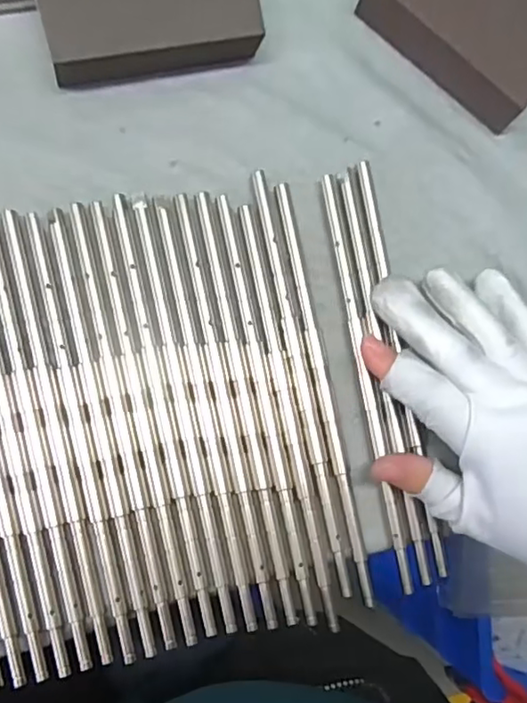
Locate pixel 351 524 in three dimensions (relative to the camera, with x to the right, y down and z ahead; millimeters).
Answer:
(44, 88, 289)

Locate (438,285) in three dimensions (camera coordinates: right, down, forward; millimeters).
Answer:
(84, -29, 298)

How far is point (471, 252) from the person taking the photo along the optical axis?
325 mm

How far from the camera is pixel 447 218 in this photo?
1.073 ft

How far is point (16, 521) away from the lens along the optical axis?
262 millimetres

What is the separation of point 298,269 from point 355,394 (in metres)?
0.069

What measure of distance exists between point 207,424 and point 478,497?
0.430 feet

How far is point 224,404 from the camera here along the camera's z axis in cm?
28.8

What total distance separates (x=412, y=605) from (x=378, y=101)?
69.0cm

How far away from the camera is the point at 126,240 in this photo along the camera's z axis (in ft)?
0.964

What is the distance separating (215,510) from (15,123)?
20.5 centimetres

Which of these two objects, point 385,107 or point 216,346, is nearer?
point 216,346

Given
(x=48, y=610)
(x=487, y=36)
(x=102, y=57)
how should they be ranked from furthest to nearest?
1. (x=487, y=36)
2. (x=102, y=57)
3. (x=48, y=610)

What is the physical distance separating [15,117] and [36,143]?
1.5cm

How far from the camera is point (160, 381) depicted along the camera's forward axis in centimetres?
28.5

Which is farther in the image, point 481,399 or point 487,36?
point 487,36

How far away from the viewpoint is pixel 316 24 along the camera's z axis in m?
0.333

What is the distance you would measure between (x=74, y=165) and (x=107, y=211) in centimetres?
2.9

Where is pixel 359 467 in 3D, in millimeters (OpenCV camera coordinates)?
(49, 61, 300)

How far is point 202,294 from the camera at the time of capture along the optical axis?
0.296 meters

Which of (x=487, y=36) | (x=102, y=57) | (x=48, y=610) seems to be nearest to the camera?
(x=48, y=610)

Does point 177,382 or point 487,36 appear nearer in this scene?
point 177,382

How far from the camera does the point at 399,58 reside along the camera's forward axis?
13.33 inches
